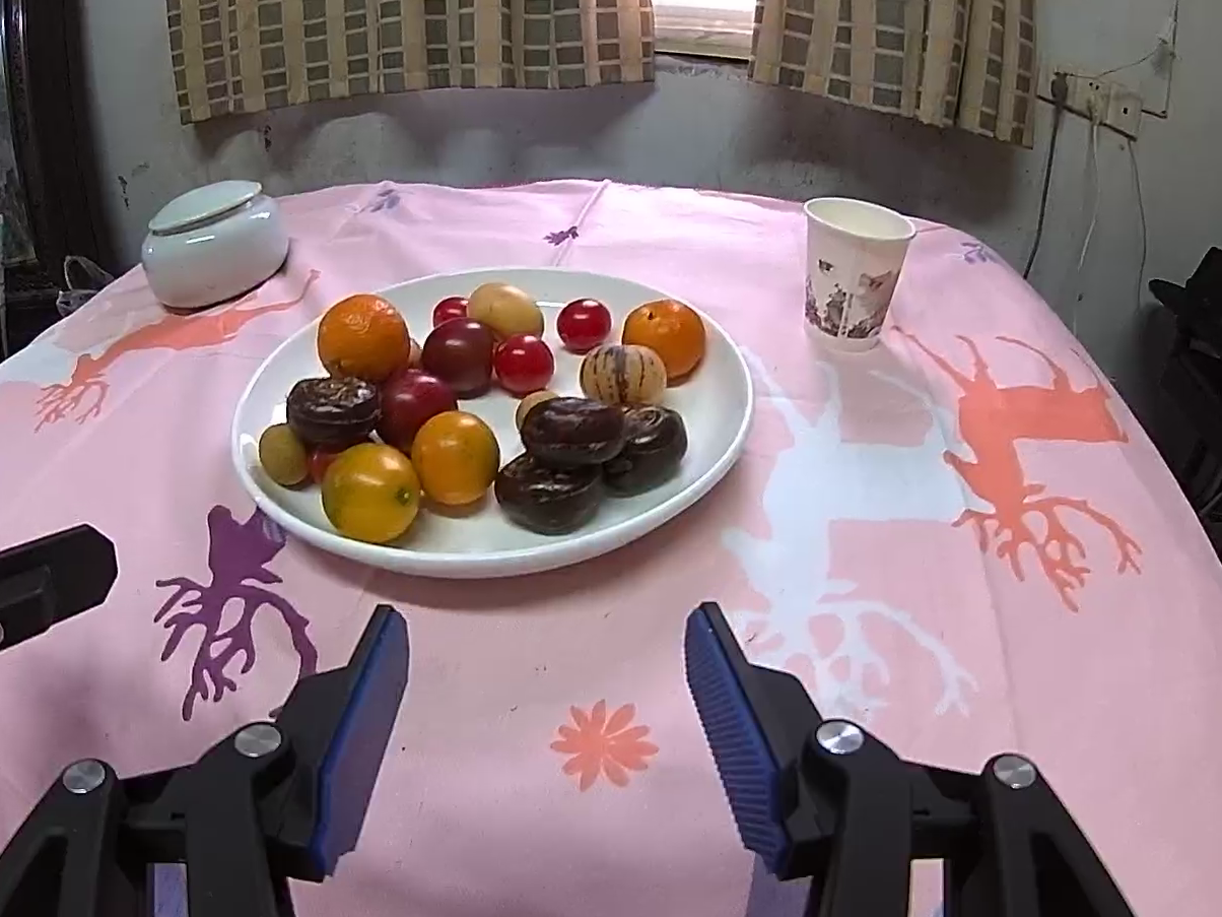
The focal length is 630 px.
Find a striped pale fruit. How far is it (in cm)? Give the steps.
Position in the image: (623, 376)
Edges: (580, 376), (667, 376)
Size in the image = 667 - 580 = 87 px
Real size ~ 4.1 cm
Distance from the camera = focal length * real size / size in the image = 630 * 4.1 / 87 = 29.7 cm
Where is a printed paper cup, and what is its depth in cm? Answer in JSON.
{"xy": [855, 273], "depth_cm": 32.5}
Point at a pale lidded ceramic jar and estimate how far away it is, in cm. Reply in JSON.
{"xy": [214, 244], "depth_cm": 43.8}
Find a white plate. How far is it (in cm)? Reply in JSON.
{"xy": [715, 397], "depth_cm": 30.3}
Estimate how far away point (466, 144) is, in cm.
101.5
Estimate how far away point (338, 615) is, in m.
0.230
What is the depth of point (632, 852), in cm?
15.9
